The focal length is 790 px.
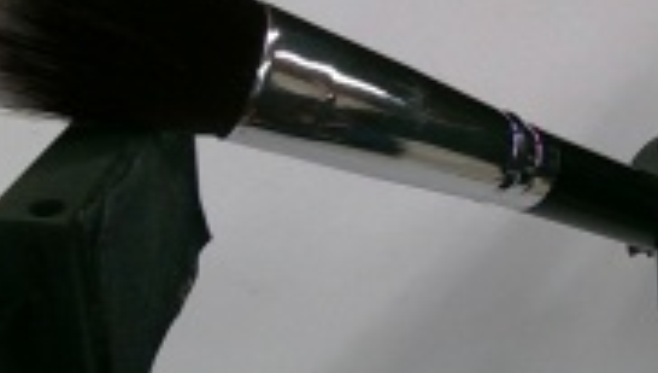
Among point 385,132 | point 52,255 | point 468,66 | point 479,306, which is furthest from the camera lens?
point 468,66

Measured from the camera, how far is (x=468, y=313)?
0.232 meters

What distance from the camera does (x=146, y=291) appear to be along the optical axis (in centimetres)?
8.6

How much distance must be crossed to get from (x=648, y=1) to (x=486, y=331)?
0.200m

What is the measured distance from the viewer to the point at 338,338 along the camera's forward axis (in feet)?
0.728

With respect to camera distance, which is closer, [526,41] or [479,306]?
[479,306]

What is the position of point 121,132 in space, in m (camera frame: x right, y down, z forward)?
(-0.022, -0.006, 0.086)

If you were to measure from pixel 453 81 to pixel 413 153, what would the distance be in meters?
0.204

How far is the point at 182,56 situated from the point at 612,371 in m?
0.181

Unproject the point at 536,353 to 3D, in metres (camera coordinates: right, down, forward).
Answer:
(0.060, 0.048, 0.226)

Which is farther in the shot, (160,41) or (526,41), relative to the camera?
(526,41)

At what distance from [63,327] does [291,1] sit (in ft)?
0.829

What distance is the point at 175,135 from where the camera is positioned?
90 millimetres

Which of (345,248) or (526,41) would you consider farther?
(526,41)

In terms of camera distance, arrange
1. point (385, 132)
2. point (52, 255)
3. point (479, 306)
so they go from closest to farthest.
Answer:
point (52, 255), point (385, 132), point (479, 306)

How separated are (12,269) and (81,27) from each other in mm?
33

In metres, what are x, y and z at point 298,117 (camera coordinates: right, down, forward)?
(-0.003, -0.008, 0.095)

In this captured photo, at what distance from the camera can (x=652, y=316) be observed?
23.8 centimetres

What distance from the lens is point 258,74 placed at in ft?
0.309

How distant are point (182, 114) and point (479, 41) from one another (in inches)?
9.59

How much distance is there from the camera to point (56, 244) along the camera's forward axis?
71 millimetres

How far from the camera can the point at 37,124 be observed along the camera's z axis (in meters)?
0.257

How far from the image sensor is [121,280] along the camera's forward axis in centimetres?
7.8
